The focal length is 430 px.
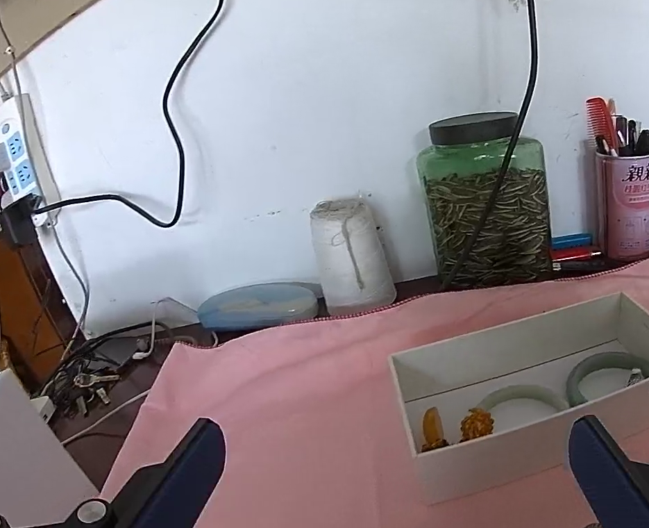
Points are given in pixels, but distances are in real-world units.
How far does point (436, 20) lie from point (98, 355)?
58.9cm

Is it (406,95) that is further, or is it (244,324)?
(244,324)

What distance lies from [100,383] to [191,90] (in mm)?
353

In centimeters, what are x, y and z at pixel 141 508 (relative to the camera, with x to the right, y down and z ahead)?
(-3.9, 4.7, 7.0)

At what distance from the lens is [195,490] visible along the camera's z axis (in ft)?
0.290

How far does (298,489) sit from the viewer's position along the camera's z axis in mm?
250

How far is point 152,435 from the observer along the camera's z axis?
321mm

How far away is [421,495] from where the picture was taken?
21.7 cm

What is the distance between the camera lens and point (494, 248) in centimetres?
36.5

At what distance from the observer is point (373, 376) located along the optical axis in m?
0.333

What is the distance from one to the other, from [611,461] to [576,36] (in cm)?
43.8

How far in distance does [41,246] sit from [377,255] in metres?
0.499

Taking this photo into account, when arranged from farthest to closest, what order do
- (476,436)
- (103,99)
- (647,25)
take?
(103,99) → (647,25) → (476,436)

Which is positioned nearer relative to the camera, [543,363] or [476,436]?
[476,436]

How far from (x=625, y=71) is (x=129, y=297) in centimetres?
67.7

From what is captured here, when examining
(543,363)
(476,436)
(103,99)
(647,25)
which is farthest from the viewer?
(103,99)

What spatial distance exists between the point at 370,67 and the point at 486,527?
0.402 metres

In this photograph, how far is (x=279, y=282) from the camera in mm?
509

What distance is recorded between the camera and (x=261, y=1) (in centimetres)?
38.1

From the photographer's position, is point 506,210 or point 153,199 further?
point 153,199

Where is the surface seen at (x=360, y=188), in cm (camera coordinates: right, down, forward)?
(3.7, -8.0, 45.0)

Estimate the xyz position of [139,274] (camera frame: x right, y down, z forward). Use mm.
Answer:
(-250, 9, 537)

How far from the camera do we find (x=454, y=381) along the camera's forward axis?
28.7cm
